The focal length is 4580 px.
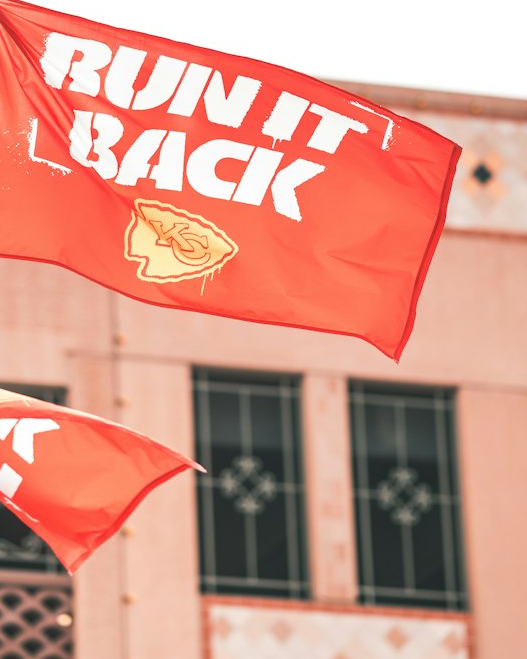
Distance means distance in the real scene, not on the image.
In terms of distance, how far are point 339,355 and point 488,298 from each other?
80.0 inches

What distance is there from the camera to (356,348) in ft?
130

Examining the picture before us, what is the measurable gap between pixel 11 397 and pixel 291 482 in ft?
61.1

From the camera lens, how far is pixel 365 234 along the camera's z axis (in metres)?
17.9

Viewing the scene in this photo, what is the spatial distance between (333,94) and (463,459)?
2167 centimetres

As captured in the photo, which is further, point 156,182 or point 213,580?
point 213,580

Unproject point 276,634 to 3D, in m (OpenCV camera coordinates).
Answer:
(0.10, 2.47, 37.25)

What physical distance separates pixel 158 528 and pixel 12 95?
2036 centimetres

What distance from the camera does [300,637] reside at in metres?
37.3

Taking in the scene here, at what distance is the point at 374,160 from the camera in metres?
18.0

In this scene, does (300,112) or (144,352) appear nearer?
(300,112)

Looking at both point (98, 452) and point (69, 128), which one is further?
point (98, 452)

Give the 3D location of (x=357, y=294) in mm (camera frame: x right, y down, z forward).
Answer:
(368, -137, 17947)

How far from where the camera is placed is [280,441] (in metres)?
38.9

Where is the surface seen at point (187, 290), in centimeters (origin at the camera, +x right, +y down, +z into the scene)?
(-29, -15, 1742)

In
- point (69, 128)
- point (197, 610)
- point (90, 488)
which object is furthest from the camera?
point (197, 610)

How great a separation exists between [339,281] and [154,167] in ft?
3.01

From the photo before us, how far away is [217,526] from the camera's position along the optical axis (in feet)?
125

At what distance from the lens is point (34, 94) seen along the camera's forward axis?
1719cm

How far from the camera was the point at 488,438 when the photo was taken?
130ft

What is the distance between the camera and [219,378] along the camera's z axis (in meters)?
39.0

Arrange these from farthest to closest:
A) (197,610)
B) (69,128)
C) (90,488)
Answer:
(197,610) > (90,488) > (69,128)

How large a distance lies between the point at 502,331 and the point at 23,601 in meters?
6.08
